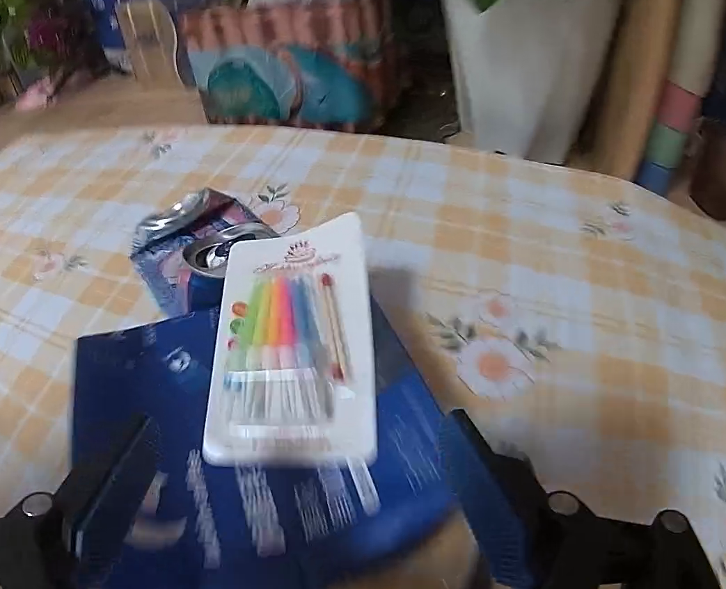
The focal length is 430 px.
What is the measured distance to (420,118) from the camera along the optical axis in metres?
0.451

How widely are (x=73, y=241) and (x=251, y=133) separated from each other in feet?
0.634

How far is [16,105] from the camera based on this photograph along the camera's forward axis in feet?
2.245

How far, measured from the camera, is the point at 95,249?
0.271m

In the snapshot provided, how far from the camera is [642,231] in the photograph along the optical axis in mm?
287

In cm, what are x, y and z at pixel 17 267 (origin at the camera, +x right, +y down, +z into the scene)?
(-27.3, -2.5, 26.1)

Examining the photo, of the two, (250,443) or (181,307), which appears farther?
(181,307)

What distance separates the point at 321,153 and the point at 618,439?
30.2 centimetres

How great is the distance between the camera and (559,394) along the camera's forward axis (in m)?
0.196

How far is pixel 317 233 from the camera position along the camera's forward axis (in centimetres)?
20.1

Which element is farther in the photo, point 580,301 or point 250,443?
point 580,301

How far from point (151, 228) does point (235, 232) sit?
0.216 feet

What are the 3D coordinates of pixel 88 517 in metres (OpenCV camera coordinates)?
(-0.051, 0.043, 0.062)

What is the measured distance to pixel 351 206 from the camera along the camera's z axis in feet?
0.969

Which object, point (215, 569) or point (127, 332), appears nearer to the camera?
point (215, 569)

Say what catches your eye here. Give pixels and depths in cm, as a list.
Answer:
- white candle packet (294, 348): 17.2 cm
- crushed can (196, 251): 22.2 cm
- flat blue paper bag (259, 501): 14.5 cm
- checked table (614, 307): 23.5 cm

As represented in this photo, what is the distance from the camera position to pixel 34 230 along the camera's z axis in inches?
11.54

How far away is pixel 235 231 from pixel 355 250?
8.9cm
